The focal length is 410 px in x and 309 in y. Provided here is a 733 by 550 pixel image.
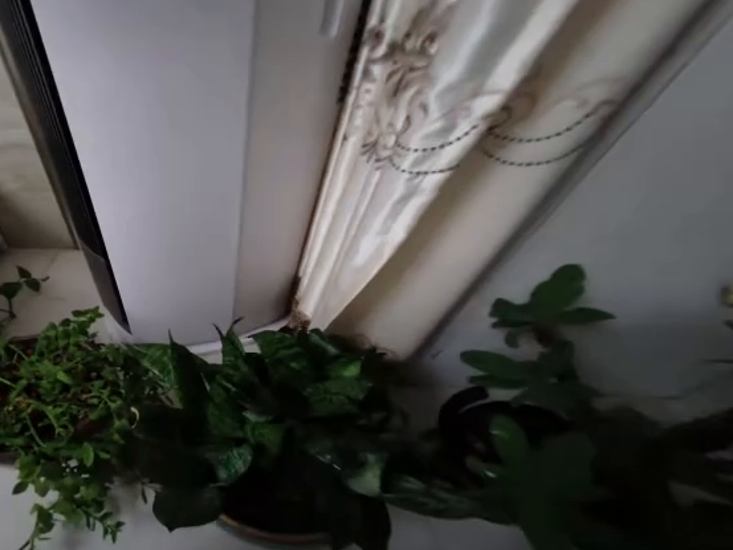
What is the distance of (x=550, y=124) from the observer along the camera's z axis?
44.6cm

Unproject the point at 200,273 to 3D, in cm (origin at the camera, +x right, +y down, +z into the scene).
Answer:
(-24.0, -0.5, 61.7)

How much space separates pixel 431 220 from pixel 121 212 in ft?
1.191

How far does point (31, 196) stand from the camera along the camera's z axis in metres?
0.813

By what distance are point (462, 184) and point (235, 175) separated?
237mm

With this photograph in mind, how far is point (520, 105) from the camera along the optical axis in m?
0.445

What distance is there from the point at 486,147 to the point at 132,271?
0.459 meters

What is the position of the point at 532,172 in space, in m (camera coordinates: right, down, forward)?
(0.132, -0.122, 0.483)

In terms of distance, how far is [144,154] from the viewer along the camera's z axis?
16.52 inches

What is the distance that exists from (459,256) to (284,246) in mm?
265

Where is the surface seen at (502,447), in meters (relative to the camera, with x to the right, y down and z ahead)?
(0.114, 0.213, 0.479)

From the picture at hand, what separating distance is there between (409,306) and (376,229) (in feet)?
0.628

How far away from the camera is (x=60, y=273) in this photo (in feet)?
2.917

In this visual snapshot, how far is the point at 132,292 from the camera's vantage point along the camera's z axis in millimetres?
599

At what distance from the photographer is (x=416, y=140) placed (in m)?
0.420

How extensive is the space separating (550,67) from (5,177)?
1039 millimetres

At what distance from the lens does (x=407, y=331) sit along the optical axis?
674 mm

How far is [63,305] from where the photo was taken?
0.781 metres
